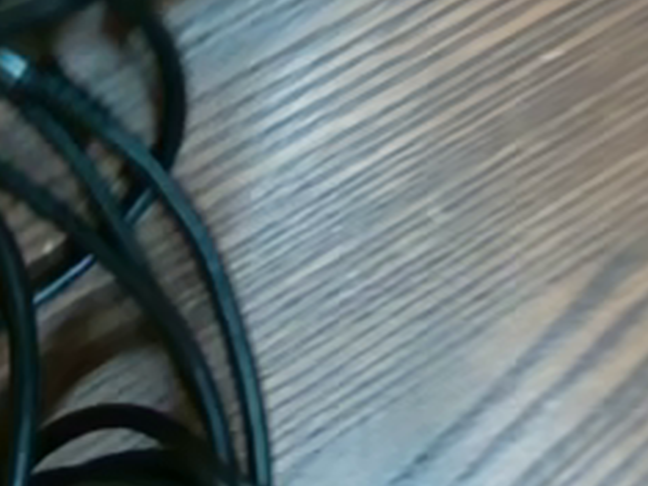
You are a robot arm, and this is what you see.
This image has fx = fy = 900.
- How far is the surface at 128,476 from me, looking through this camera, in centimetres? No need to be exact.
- ~17 cm.
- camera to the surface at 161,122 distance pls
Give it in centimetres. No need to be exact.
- ~17 cm.
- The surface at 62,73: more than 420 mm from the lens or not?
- No.
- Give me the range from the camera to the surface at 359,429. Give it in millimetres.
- ~193 mm.
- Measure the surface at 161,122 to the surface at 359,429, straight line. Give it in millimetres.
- ~76 mm.
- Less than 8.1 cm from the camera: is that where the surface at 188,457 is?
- No.
